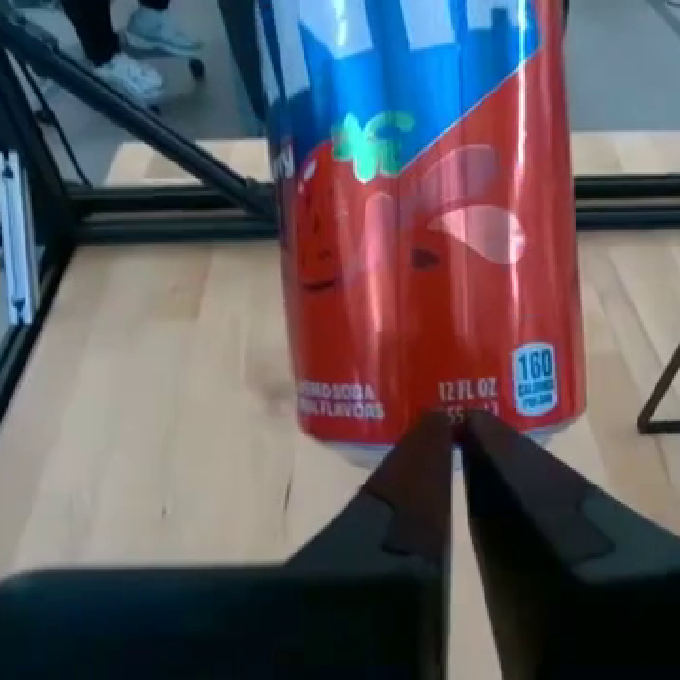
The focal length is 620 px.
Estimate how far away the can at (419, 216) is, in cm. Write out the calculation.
Physical size ≈ 6.3 cm
Endpoints: (281, 225), (573, 207)
Size in pixels = √((573 - 281)² + (225 - 207)²) = 293 px
Distance from the camera = focal length × physical size / size in pixels = 620 × 6.3 / 293 = 13.3 cm
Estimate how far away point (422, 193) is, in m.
0.123
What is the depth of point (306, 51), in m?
0.124
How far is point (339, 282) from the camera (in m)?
0.128
